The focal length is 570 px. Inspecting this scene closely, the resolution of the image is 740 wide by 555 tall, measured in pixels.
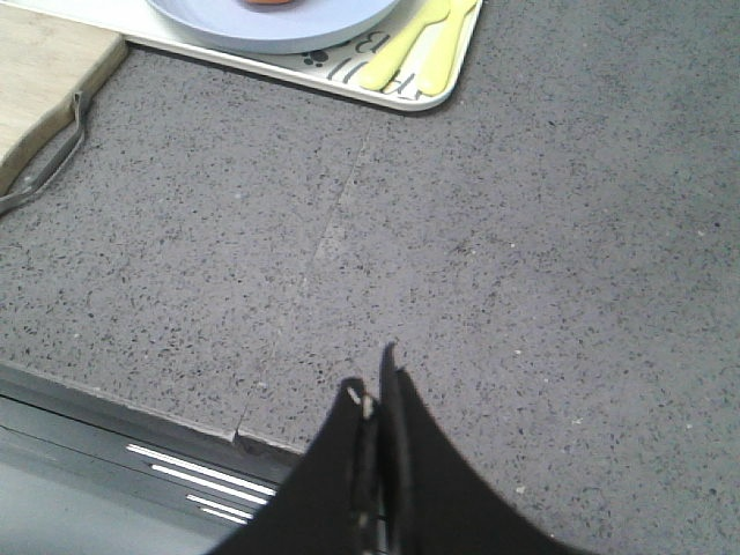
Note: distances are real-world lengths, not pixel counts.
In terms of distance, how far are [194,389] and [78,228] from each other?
0.428ft

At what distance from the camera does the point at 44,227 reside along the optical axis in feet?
1.128

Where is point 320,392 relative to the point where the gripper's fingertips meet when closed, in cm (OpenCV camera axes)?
(-2.7, 3.5, 18.0)

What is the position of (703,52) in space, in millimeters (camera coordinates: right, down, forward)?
(272, -170, 462)

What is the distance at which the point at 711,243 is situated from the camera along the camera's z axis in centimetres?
36.0

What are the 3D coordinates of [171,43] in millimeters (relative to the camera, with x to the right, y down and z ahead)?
(-141, -160, 416)

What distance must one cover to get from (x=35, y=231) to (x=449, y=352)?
0.254 metres

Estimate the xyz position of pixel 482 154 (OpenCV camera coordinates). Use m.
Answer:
(0.080, -0.076, 0.393)

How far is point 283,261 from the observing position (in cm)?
33.7

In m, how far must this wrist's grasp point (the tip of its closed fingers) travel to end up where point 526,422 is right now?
0.199

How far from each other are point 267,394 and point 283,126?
0.192 metres

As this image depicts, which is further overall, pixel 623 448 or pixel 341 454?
pixel 623 448

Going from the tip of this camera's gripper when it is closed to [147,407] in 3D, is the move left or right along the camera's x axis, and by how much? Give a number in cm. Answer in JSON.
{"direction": "left", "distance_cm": 11.3}

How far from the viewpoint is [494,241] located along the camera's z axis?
0.354 m

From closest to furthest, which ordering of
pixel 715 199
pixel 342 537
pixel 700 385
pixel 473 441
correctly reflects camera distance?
pixel 342 537, pixel 473 441, pixel 700 385, pixel 715 199

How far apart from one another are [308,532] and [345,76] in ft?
1.287

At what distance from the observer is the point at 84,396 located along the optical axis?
293 mm

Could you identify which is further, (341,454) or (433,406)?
(433,406)

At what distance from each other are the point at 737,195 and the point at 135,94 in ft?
1.371

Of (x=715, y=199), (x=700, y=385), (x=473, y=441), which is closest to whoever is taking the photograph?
(x=473, y=441)

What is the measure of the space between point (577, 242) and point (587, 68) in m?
0.170

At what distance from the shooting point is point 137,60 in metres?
0.426

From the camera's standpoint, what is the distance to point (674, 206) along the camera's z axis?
375 millimetres

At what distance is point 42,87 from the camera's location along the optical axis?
0.384 metres

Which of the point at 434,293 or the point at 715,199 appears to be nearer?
the point at 434,293

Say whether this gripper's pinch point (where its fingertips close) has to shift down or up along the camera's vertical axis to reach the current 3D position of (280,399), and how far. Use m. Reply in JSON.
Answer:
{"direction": "down", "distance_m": 0.038}

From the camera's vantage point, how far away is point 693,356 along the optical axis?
317 millimetres
